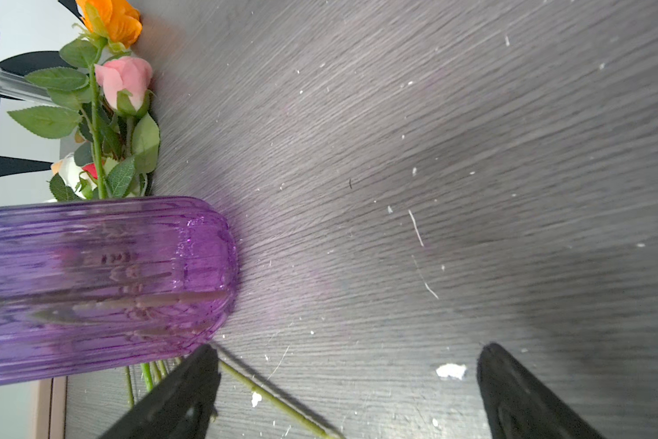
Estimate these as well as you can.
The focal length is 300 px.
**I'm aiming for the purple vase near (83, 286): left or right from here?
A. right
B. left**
B.

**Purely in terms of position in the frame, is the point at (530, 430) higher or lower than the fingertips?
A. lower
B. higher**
A.

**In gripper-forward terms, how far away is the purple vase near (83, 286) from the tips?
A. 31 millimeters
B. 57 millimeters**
B.

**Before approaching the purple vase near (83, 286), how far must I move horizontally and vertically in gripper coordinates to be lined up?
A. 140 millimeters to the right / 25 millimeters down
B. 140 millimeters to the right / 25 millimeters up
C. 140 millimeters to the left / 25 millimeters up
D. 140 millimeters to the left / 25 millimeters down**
D.

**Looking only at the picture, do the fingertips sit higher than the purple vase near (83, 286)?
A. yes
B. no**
B.

